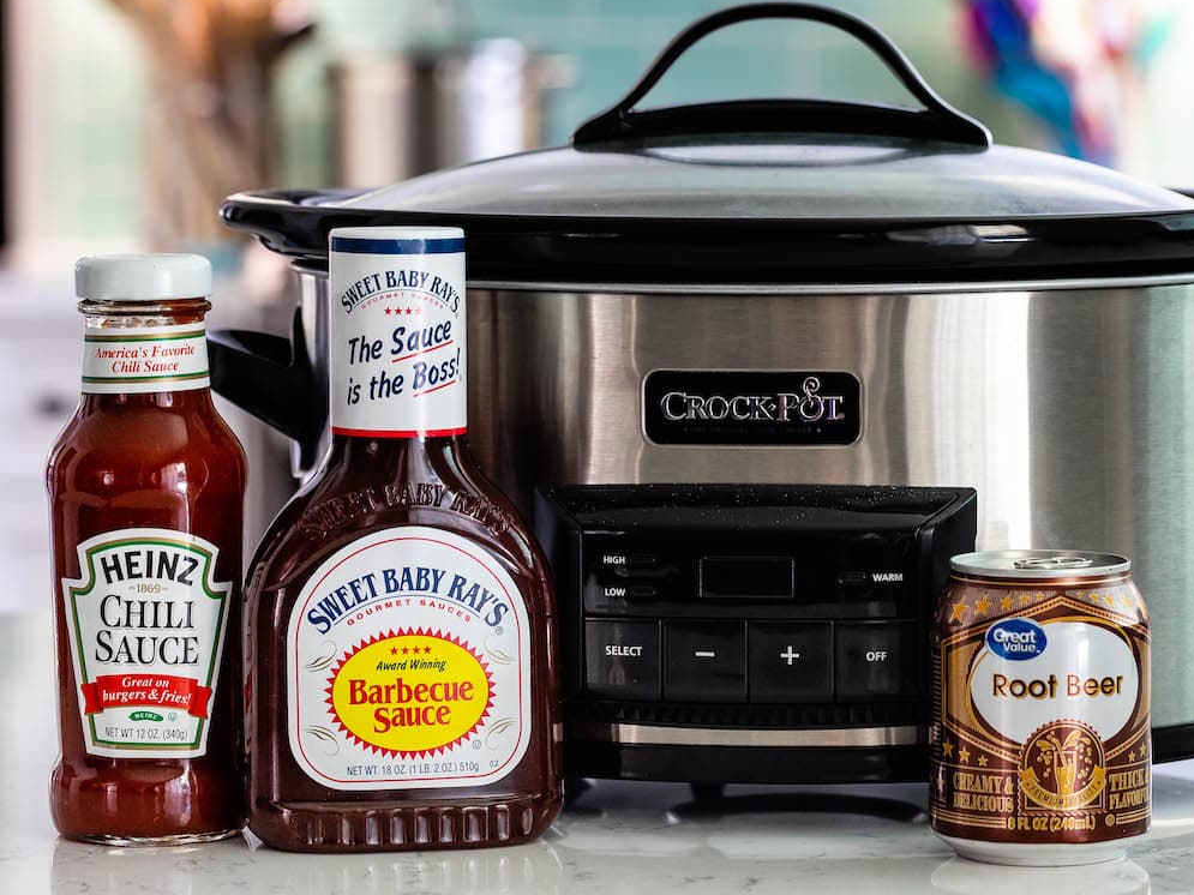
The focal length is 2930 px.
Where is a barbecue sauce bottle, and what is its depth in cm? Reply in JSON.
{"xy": [401, 593], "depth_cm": 91.7}
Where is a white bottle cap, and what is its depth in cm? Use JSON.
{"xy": [143, 276], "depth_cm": 92.2}
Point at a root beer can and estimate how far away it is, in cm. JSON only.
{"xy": [1039, 708], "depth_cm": 90.5}
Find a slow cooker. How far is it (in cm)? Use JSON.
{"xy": [852, 409], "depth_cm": 97.6}
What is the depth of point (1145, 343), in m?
0.99
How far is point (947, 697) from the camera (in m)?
0.92
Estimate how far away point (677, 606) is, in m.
0.97
